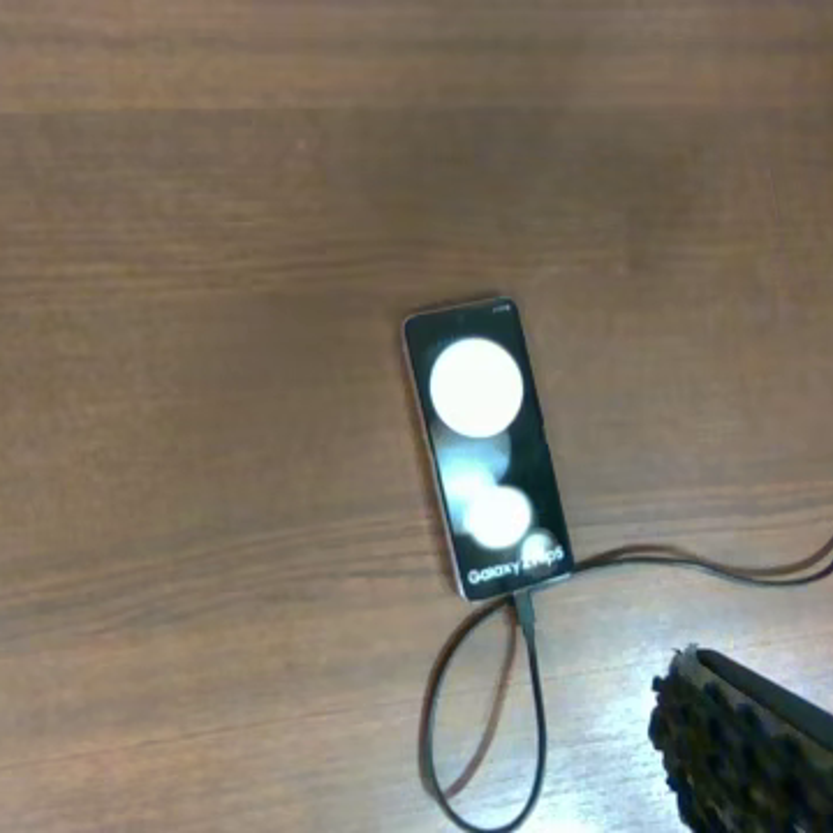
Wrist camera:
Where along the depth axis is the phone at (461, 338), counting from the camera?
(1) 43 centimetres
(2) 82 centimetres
(1) 43 centimetres
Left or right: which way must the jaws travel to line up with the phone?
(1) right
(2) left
(1) right
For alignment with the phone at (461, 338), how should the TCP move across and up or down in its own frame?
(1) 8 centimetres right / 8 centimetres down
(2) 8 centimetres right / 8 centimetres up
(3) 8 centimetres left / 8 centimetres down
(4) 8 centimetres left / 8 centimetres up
(1) 8 centimetres right / 8 centimetres down
